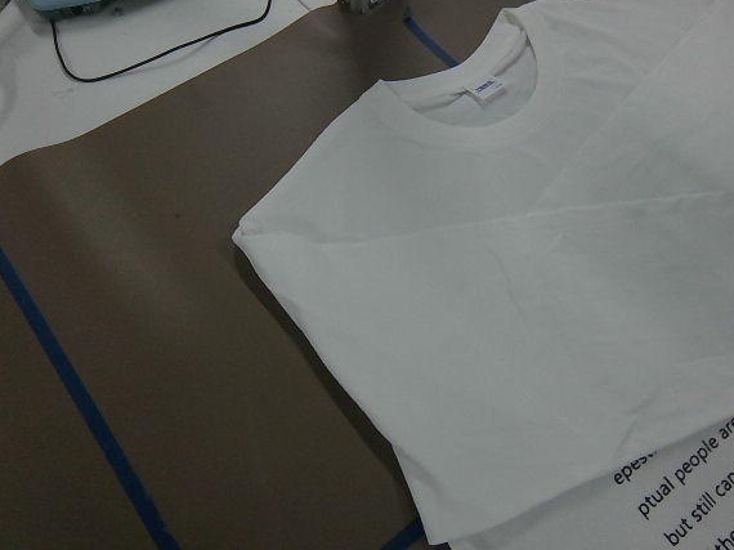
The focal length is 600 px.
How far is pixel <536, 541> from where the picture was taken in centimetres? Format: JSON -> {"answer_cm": 35.4}
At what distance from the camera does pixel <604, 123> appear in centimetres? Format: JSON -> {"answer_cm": 50.7}
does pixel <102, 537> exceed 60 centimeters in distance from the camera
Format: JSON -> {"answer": false}
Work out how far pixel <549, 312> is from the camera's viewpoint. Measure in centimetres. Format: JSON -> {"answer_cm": 42.2}
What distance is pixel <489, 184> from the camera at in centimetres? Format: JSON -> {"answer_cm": 47.6}
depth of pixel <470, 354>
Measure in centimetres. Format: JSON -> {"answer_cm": 40.8}
